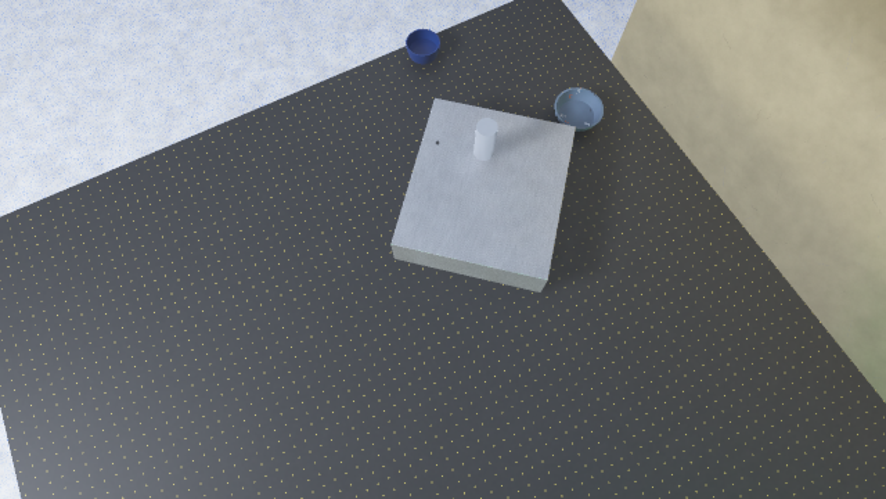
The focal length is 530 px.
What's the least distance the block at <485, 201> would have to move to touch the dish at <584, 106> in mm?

20 millimeters

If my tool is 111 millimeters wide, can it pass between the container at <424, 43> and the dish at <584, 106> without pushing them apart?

yes

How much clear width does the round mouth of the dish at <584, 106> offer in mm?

62 millimeters

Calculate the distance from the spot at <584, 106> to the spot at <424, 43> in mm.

250 millimeters

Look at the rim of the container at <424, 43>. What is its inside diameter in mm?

46 millimeters

